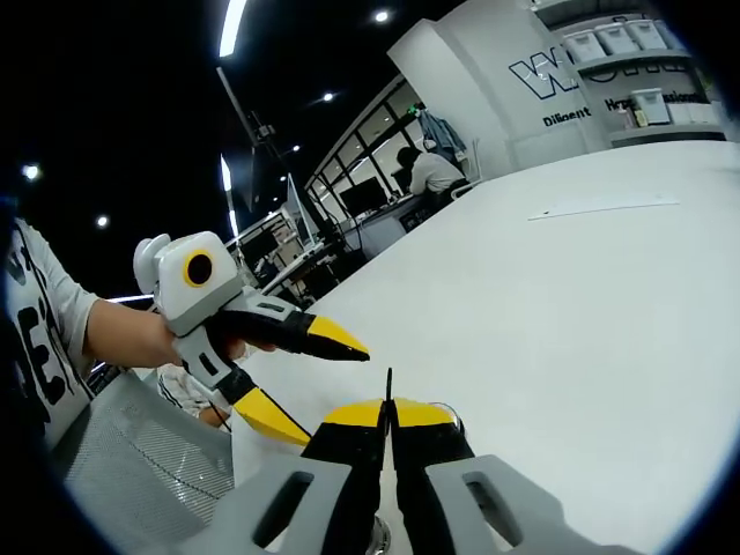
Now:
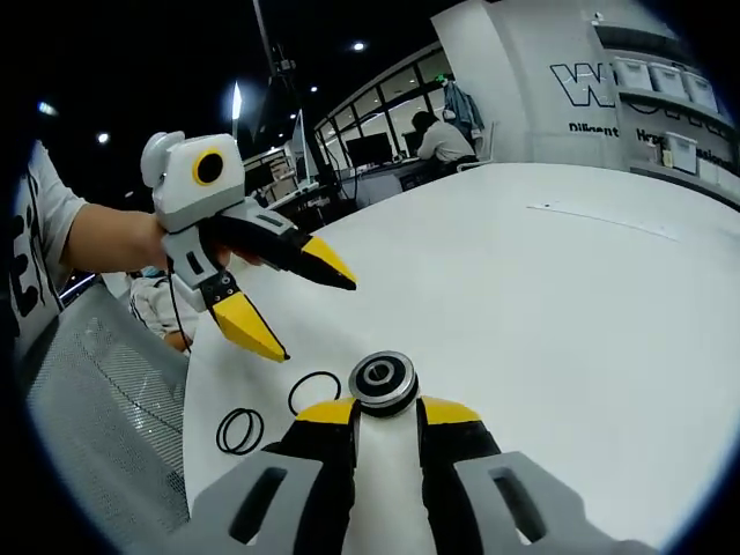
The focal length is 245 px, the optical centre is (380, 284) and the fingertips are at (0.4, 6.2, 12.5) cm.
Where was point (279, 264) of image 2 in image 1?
[290, 348]
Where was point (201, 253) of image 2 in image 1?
[213, 353]
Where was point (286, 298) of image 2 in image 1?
[309, 372]
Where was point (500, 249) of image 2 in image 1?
[510, 272]
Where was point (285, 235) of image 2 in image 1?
[288, 320]
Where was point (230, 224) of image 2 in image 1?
[234, 317]
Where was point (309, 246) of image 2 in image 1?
[314, 327]
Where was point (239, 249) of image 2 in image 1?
[250, 338]
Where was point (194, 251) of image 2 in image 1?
[206, 351]
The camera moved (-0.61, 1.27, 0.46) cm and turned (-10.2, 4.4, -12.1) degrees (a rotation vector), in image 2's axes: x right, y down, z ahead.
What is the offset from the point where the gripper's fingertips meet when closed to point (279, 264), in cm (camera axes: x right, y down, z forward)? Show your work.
Match in image 1: (290, 348)
Lens distortion: too large to triangulate
Depth by eye ≈ 18.3 cm
Right of the camera ≈ -8.1 cm
Down from the camera ≈ -1.6 cm
From the fingertips = (right, down, depth) - fingertips = (-8.1, -1.6, 18.3) - (0.4, 6.2, 12.5) = (-8.5, -7.8, 5.8) cm
Between the fingers? no
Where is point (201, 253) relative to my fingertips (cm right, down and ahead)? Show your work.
Match in image 1: (213, 353)
Lens distortion: too large to triangulate
Depth by eye ≈ 13.5 cm
Right of the camera ≈ -12.3 cm
Down from the camera ≈ -2.1 cm
From the fingertips = (right, down, depth) - fingertips = (-12.3, -2.1, 13.5) - (0.4, 6.2, 12.5) = (-12.7, -8.3, 1.0) cm
Between the fingers? no
